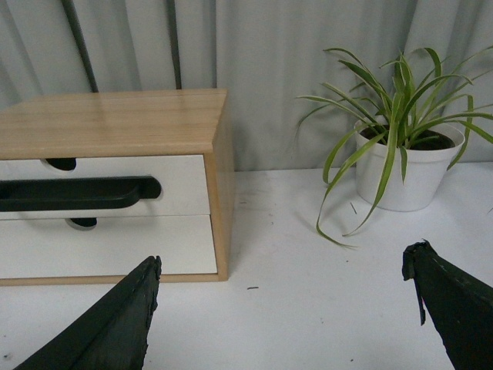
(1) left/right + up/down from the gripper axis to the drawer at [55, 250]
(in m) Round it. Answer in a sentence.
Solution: The gripper should go 0.26 m to the left and 0.20 m down.
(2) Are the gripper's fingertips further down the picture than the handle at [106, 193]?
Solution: Yes.
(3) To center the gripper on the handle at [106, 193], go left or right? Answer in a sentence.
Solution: To bring the tool in line with the handle at [106, 193], nudge it left.
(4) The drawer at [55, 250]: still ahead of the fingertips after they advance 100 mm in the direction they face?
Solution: Yes.
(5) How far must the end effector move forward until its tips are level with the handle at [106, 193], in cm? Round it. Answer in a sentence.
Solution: Along the tool axis, the handle at [106, 193] sits beyond the tool tip by 20 cm.
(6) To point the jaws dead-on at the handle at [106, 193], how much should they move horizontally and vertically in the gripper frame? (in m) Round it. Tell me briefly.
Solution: Move 0.16 m to the left and 0.10 m down.
